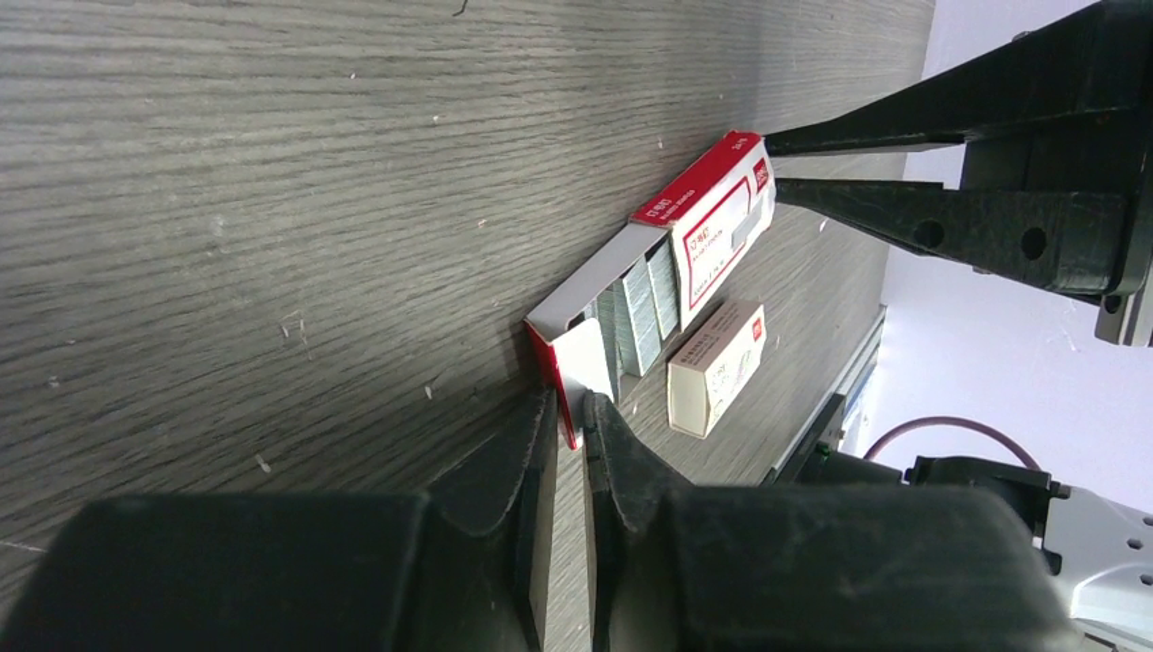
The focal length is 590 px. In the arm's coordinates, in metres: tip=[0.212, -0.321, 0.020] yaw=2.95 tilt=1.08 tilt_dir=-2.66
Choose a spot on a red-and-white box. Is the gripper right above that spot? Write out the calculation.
Red-and-white box: pixel (710, 211)
Going straight down, the gripper lands at: (540, 393)
Offset right in the picture: about 0.059 m
Offset up in the picture: about 0.043 m
Picture right, in the arm's axes = (cos(yaw), sin(yaw)) = (cos(2.95), sin(2.95)) = (-0.982, 0.190)
Picture up, in the arm's axes = (-sin(yaw), cos(yaw)) = (-0.190, -0.982)
Move = offset right * picture right + offset up * picture up = 0.059 * (-0.982, 0.190) + 0.043 * (-0.190, -0.982) = (-0.066, -0.031) m
Goal = tip + move = (0.212, -0.321) + (-0.066, -0.031) = (0.146, -0.352) m
Length of the move = sqrt((-0.066)^2 + (-0.031)^2) = 0.073 m
Lined up (within 0.02 m)? 0.073 >= 0.02, so no
